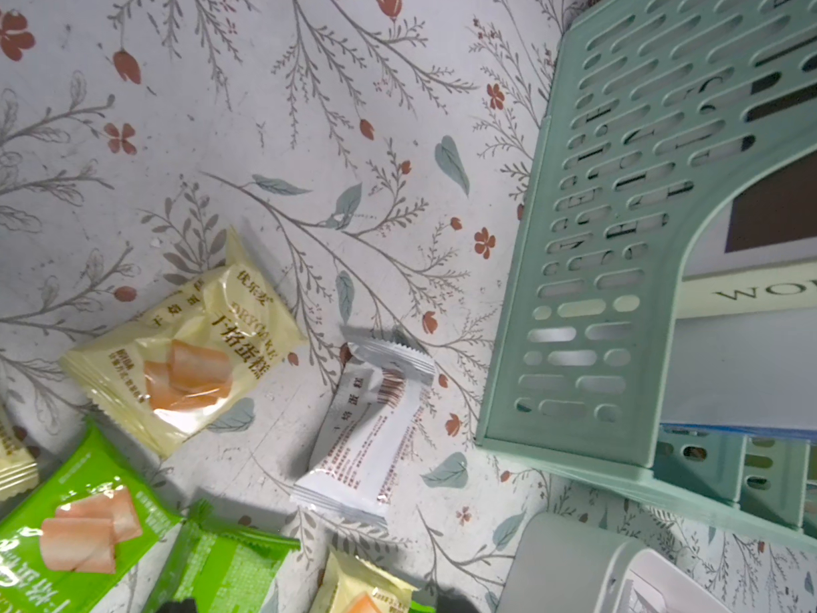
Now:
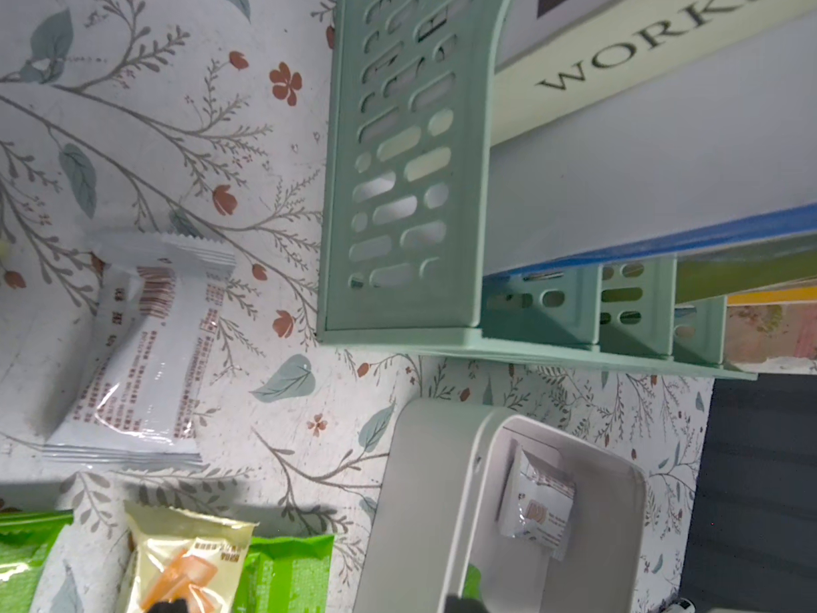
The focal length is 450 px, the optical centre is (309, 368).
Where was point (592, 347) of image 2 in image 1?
[733, 504]
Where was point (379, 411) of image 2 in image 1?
[512, 516]
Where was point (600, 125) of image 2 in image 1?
[762, 330]
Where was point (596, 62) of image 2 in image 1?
[769, 290]
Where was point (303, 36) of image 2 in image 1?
[501, 210]
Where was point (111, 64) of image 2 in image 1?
[378, 220]
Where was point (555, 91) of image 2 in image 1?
[727, 299]
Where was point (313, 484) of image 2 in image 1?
[452, 567]
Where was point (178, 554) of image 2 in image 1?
[361, 597]
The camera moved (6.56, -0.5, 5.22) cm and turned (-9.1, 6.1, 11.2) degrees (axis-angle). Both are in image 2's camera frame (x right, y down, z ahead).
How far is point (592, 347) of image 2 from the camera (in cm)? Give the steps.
In image 1: (733, 504)
Lens distortion: small
Without the rotation = (733, 504) rotated by (9.1, -6.1, -11.2) degrees = (653, 350)
Parallax in x = 653 - 592 = 61 px
Pixels from centre = 653 - 309 = 344 px
Depth = (focal length · move right - pixels from centre · move ahead) / parallax = (450 · 6.56 - 344 · 5.22) / 61 = (2952 - 1795.68) / 61 = 1156.32 / 61 = 19.0 cm
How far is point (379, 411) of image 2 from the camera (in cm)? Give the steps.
In image 1: (512, 516)
Lens distortion: small, but non-square pixels can throw off triangulation
Depth ≈ 24.2 cm
